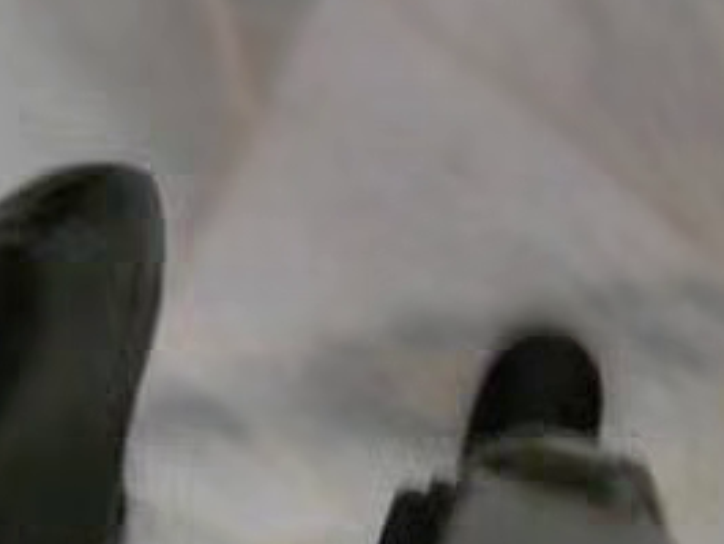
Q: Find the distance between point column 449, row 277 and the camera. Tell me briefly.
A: Depth: 65.7cm.
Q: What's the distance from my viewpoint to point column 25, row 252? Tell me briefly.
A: Its depth is about 7.6cm.
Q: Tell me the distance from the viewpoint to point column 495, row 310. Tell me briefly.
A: Close to 65.0cm.
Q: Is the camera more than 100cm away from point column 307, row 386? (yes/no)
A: no
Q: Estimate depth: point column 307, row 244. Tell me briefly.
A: About 67.4cm from the camera.
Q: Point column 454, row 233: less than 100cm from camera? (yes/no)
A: yes
